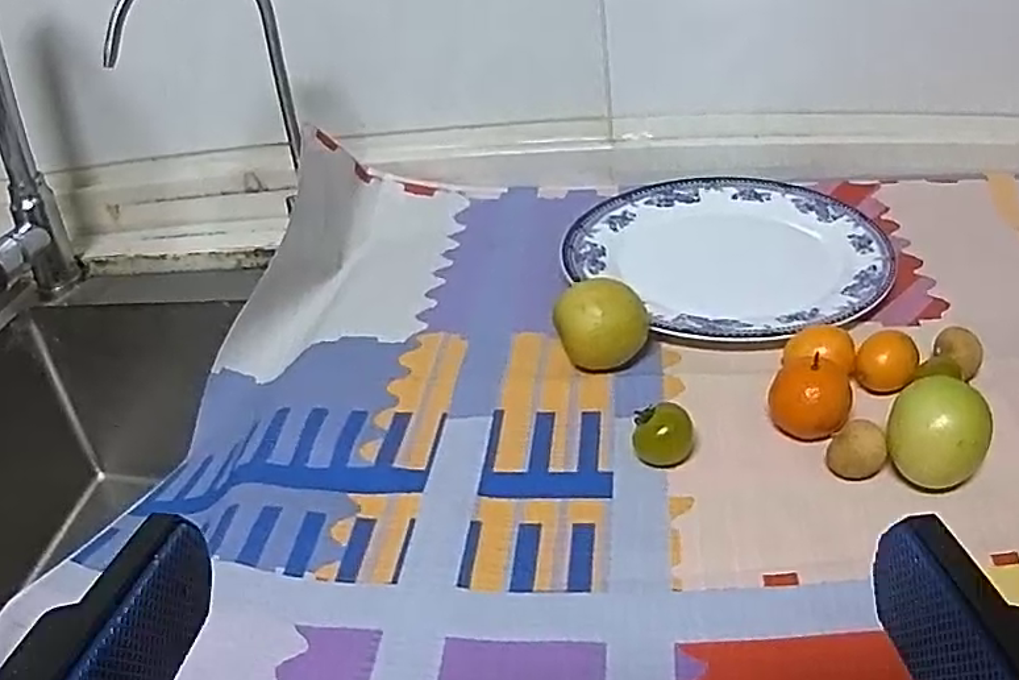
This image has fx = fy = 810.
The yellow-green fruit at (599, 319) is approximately 4.8 cm in width.
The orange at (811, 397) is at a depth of 35.6 cm.
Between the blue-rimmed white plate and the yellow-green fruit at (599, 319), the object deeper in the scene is the blue-rimmed white plate.
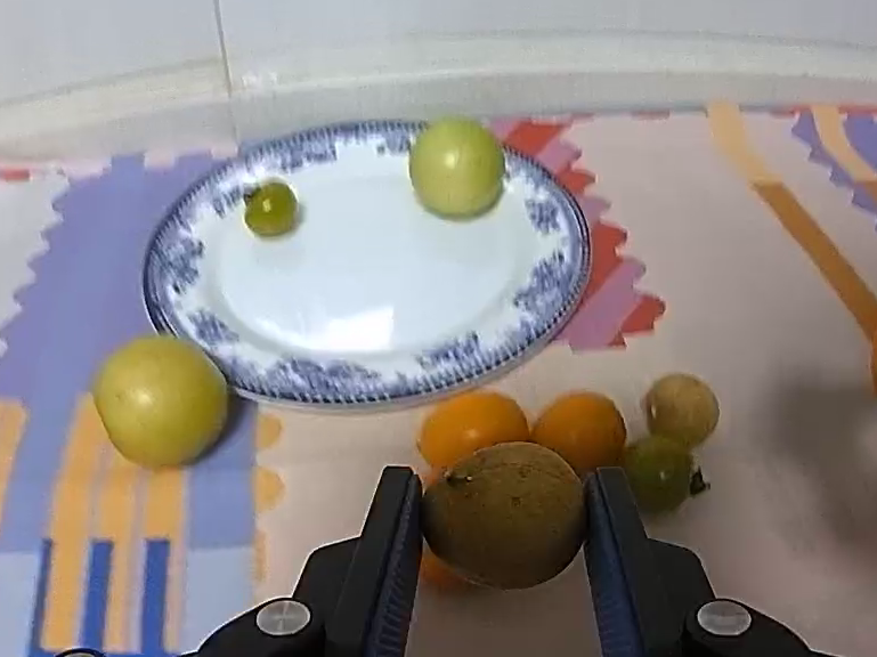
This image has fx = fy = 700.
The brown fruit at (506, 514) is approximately 2.6 cm in width.
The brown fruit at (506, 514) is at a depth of 10.8 cm.
